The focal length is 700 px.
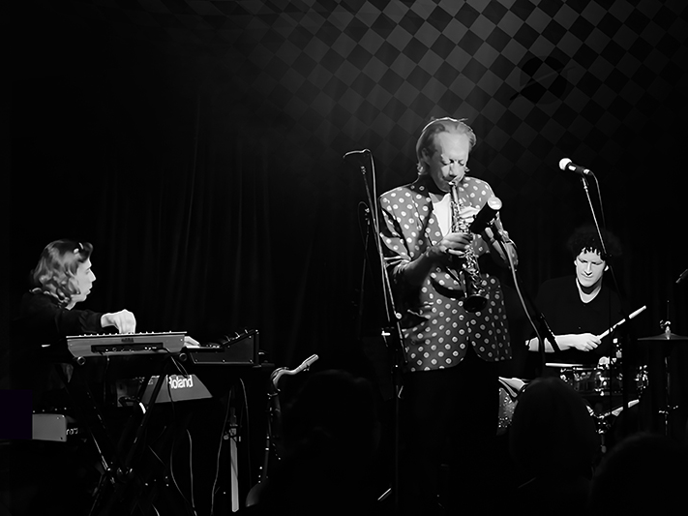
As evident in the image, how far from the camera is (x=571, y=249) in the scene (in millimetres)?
3857

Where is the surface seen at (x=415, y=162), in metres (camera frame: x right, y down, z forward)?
(0.40, -0.54, 3.91)

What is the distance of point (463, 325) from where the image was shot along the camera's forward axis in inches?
121

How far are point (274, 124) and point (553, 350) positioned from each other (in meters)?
2.03

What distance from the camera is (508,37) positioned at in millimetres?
3926

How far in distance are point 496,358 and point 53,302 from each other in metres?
2.30

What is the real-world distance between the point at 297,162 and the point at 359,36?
0.80m

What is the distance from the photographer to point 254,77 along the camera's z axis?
13.3 feet

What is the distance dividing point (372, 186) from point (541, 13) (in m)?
1.36

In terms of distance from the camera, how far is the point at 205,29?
13.3 ft

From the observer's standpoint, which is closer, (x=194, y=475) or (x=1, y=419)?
(x=1, y=419)

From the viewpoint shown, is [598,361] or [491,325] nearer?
[491,325]

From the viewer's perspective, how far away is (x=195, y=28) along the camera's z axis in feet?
13.3

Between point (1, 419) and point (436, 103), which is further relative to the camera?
point (436, 103)

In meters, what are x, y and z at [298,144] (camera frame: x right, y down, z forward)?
(-0.26, -0.66, 4.04)

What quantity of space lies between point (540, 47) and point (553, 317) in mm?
1516

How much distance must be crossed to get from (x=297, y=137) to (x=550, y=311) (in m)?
1.73

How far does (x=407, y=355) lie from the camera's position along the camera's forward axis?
3134 millimetres

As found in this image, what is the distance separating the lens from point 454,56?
3928 mm

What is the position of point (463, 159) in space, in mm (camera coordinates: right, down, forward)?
(585, -482, 3393)

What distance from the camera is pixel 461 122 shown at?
354cm
